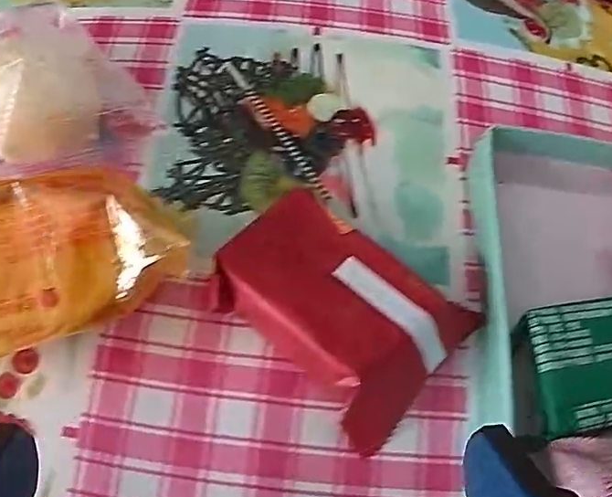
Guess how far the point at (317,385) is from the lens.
17.5 centimetres
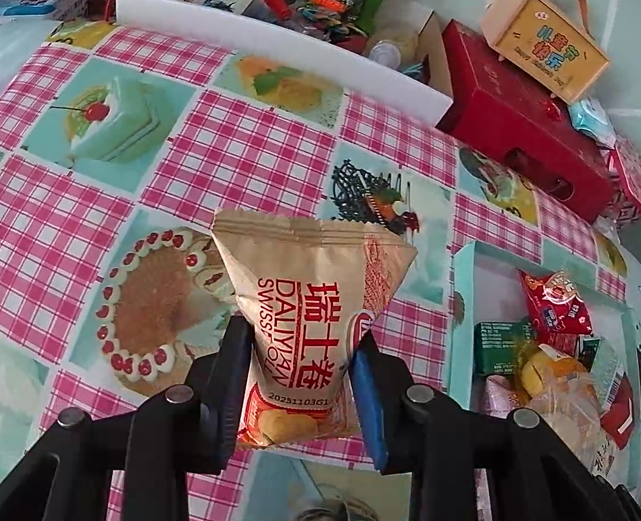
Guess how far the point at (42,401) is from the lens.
15.2 centimetres
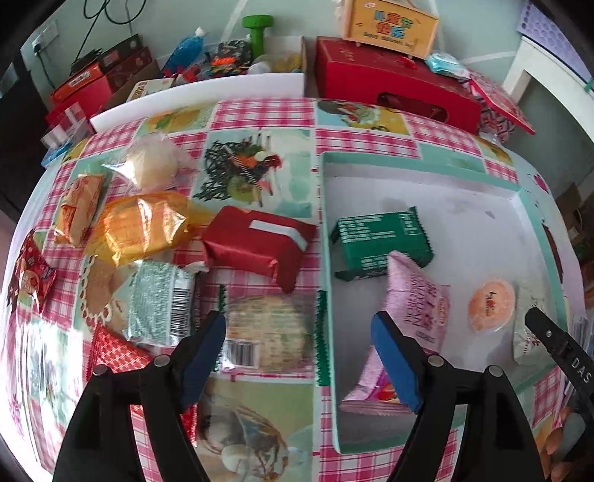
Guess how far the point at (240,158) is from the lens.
22.5 centimetres
